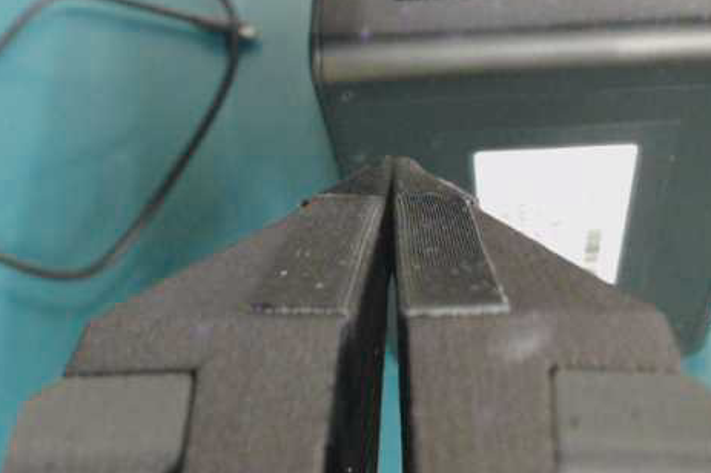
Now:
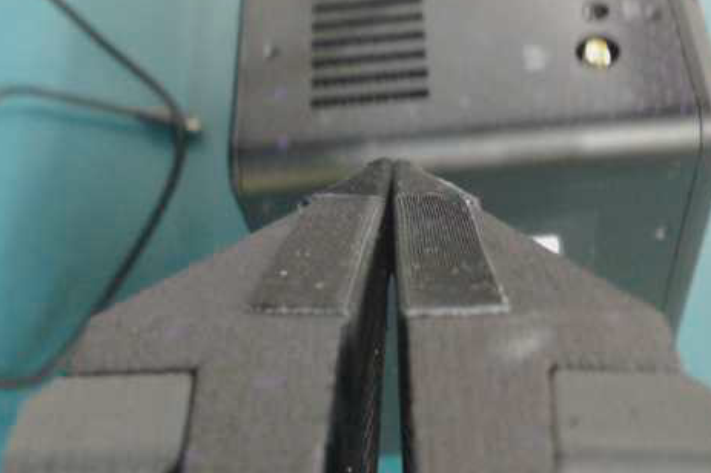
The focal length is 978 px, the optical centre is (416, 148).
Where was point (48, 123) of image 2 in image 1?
[102, 26]
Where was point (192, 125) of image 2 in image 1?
[247, 30]
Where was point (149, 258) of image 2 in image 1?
[202, 163]
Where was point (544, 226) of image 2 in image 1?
[624, 128]
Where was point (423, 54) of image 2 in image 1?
out of view
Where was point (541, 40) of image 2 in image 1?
out of view
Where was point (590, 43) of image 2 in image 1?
out of view
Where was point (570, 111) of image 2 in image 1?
[663, 11]
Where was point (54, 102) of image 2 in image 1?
[108, 5]
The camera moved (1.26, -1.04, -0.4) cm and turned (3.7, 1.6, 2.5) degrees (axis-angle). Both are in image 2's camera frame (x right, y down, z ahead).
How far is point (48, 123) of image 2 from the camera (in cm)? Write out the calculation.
In image 1: (102, 26)
Lens distortion: small
With the camera's turn undone = (102, 26) rotated by (-3.7, -1.6, -2.5) degrees = (70, 103)
Shift in x = 70 - 48 = 22 px
Pixels from centre = 70 - 416 = -346 px
Depth = (focal length · move right - pixels from centre · move ahead) / shift = (978 · 1.26 - (-346) · (-0.4)) / 22 = (1232.28 - 138.4) / 22 = 1093.88 / 22 = 49.7 cm
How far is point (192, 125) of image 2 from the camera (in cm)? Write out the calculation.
In image 1: (247, 30)
Lens distortion: small
With the camera's turn undone = (247, 30) rotated by (-3.7, -1.6, -2.5) degrees = (216, 101)
Shift in x = 216 - 192 = 24 px
Pixels from centre = 216 - 416 = -200 px
Depth = (focal length · move right - pixels from centre · move ahead) / shift = (978 · 1.26 - (-200) · (-0.4)) / 24 = (1232.28 - 80) / 24 = 1152.28 / 24 = 48.0 cm
